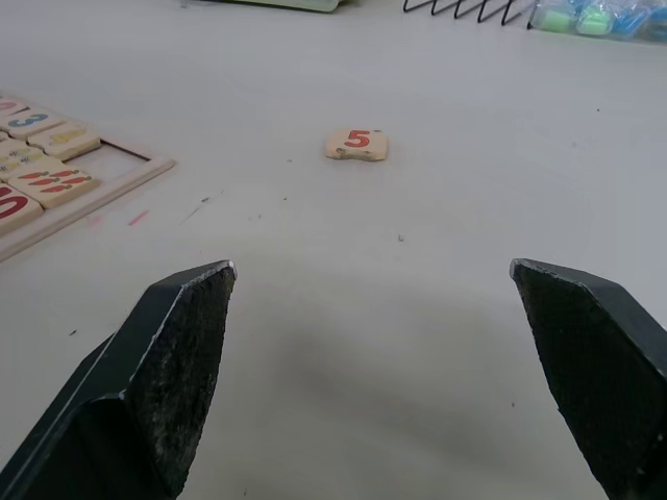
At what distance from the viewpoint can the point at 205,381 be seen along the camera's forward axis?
3.17 inches

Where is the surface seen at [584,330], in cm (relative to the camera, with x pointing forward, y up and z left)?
(7.3, -1.5, -4.5)

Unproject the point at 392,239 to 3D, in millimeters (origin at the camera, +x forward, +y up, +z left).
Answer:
(175, 4, -25)

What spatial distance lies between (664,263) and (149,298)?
0.608 feet

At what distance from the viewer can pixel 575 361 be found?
0.075 metres

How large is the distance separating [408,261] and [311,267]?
0.127ft

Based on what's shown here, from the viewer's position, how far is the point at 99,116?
0.265 meters

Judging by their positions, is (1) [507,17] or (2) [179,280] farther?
(1) [507,17]

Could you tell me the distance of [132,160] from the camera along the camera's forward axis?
0.731 ft

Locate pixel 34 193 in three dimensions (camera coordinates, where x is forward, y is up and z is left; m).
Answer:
(0.190, 0.026, 0.140)

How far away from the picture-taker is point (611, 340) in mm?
66

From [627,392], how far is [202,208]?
17.3 centimetres

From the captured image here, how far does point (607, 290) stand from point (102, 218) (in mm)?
193

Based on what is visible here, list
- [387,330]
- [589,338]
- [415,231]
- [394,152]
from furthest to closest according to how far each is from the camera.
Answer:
[394,152], [415,231], [387,330], [589,338]

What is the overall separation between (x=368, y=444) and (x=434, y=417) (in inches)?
0.75

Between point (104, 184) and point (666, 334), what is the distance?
0.222m

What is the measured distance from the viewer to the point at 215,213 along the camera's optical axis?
0.619 ft

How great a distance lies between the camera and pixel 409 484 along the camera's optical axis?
3.82 inches

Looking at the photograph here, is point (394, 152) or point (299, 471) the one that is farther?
point (394, 152)

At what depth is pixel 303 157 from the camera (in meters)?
0.227

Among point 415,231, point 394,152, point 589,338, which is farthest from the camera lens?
point 394,152

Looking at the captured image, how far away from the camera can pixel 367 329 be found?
137mm

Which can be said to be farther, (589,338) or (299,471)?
(299,471)
